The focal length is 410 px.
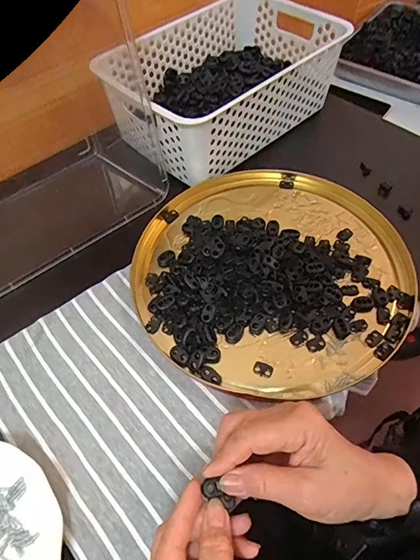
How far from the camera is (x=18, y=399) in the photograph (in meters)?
0.38

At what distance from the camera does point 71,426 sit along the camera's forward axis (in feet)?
1.18

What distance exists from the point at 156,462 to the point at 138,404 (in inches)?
2.14

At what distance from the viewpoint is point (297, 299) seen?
416mm

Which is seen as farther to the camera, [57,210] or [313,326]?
[57,210]

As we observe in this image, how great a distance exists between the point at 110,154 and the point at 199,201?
0.17 meters

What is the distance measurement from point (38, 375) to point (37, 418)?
45 mm

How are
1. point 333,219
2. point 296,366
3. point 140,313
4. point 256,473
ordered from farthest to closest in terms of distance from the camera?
1. point 333,219
2. point 140,313
3. point 296,366
4. point 256,473

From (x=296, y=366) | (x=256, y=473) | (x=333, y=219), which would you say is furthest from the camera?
(x=333, y=219)

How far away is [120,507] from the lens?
0.32 metres

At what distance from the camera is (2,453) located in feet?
1.09

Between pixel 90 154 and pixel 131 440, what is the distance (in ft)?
1.34

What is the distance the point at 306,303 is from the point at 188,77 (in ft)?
1.34

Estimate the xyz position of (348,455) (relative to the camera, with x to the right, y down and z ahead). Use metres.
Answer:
(0.092, 0.117, 0.270)

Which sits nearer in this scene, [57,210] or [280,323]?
[280,323]

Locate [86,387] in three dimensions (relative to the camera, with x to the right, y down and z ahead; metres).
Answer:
(-0.117, 0.102, 0.382)

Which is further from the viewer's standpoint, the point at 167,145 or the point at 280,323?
the point at 167,145

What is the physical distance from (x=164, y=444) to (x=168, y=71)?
20.98 inches

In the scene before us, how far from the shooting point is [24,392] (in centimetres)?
38.1

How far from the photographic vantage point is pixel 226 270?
43.2 cm

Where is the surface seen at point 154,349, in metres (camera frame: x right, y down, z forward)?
(-0.055, 0.069, 0.401)

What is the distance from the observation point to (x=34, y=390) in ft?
1.25

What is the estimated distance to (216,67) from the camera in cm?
62.6
